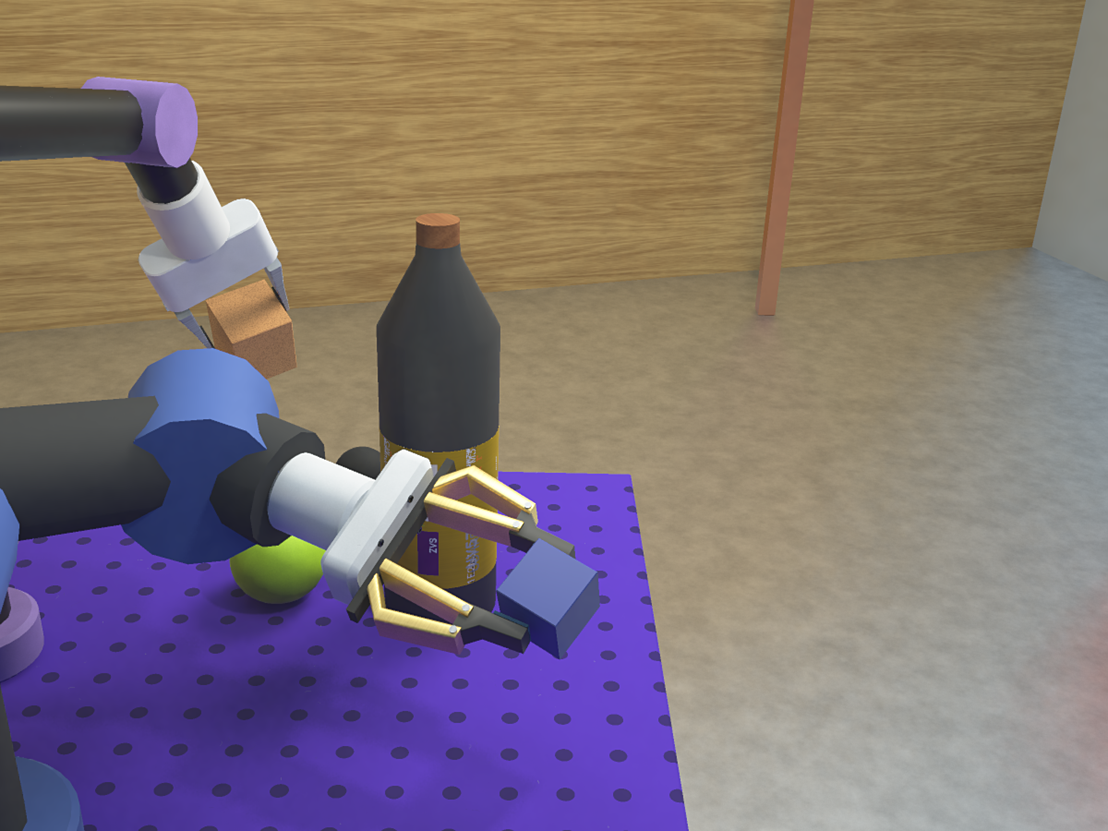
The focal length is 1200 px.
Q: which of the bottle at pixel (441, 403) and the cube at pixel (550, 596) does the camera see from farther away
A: Of the bottle at pixel (441, 403) and the cube at pixel (550, 596), the one with the larger depth is the bottle.
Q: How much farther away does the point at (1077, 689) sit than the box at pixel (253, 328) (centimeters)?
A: Along the optical axis, the point at (1077, 689) is offset behind the box at pixel (253, 328) by 90.6 cm.
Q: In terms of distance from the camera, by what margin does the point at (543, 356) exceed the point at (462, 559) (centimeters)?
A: Along the optical axis, the point at (543, 356) is offset behind the point at (462, 559) by 243.8 cm.
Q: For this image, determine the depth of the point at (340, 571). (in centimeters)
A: In this image, the depth of the point at (340, 571) is roughly 69.1 cm.
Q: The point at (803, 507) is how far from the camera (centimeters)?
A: The point at (803, 507) lies at roughly 262.0 cm from the camera.
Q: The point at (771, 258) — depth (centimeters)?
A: Seen from the camera, the point at (771, 258) lies at a depth of 359.6 cm.
